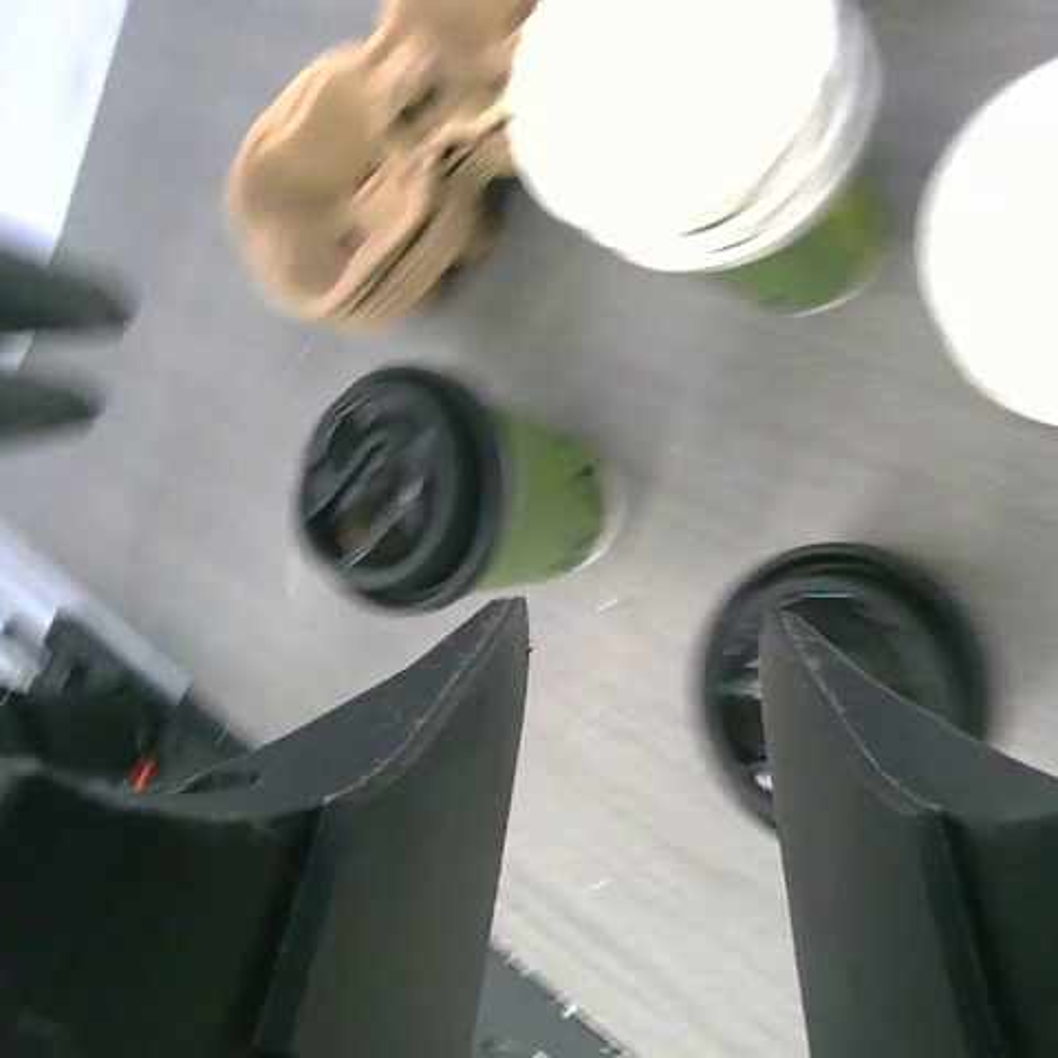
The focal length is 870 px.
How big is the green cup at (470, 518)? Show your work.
True span ≈ 11.5 cm
Opposite edges: (308, 441), (575, 569)
Apparent span = √((575 - 308)² + (569 - 441)²) = 296 px
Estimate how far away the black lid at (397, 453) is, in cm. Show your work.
True span ≈ 8.2 cm
Opposite edges: (397, 369), (397, 607)
Apparent span = 607 - 369 = 238 px
Distance = focal length × true span / apparent span = 870 × 8.2 / 238 = 30.0 cm
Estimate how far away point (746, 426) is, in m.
0.364
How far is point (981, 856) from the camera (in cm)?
5.2
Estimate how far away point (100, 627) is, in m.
0.557
